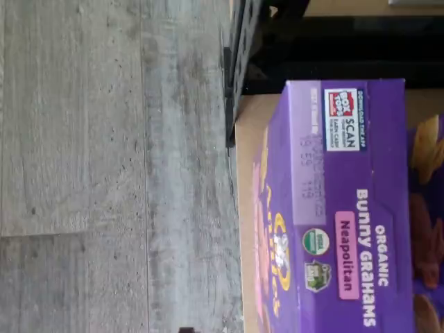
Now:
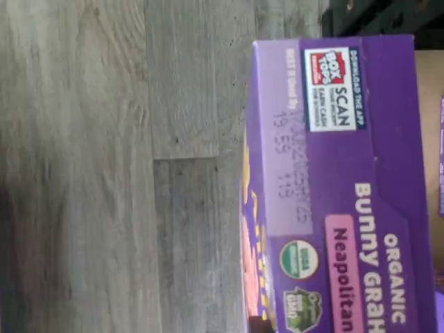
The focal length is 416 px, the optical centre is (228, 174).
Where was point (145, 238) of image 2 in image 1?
out of view
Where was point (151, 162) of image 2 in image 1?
out of view
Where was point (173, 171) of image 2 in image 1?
[26, 251]
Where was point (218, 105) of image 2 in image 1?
[91, 166]
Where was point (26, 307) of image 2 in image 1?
out of view
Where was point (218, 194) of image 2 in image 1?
[85, 282]
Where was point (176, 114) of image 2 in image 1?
[35, 177]
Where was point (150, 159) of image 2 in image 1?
out of view
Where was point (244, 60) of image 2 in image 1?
[126, 110]
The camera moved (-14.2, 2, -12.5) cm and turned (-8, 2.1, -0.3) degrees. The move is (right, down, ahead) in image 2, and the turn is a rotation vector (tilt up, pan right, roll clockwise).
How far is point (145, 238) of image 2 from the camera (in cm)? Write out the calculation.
Same point in image 1: out of view, so can't triangulate
Depth by eye ≈ 53.2 cm
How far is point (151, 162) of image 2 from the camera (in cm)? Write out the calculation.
Same point in image 1: out of view, so can't triangulate
Depth by eye ≈ 53.4 cm
